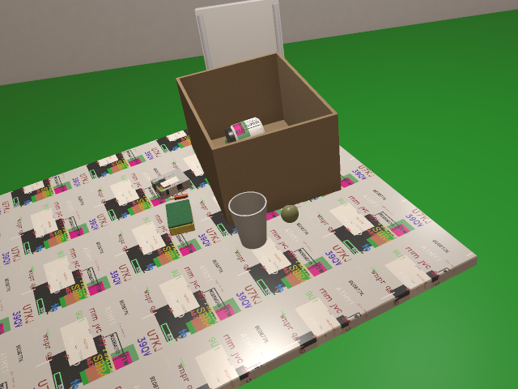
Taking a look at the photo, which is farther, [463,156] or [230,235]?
[463,156]

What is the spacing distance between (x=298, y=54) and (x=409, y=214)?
3.108 meters

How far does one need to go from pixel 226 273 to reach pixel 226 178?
21.5 centimetres

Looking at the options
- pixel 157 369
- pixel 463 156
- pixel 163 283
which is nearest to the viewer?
pixel 157 369

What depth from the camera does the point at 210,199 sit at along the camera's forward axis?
4.717 ft

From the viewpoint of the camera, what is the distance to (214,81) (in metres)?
1.556

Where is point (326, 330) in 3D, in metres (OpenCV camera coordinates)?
(0.130, 0.261, 1.070)

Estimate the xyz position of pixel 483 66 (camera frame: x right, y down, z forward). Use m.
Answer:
(1.496, -0.855, 3.705)

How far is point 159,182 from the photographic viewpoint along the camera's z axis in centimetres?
147.8

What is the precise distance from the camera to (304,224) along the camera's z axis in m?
1.316

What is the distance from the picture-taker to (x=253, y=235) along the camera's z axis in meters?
1.240

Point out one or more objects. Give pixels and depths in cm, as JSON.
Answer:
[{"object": "ball", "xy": [289, 213], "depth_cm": 129.9}, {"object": "box", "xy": [171, 183], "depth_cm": 146.9}]

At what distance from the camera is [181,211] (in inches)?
53.68

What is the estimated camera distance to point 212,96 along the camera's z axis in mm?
1579

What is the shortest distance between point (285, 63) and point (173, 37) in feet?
9.881

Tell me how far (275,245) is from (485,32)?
3.530 metres

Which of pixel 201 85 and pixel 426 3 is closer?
pixel 201 85

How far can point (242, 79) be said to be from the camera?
158.1 cm
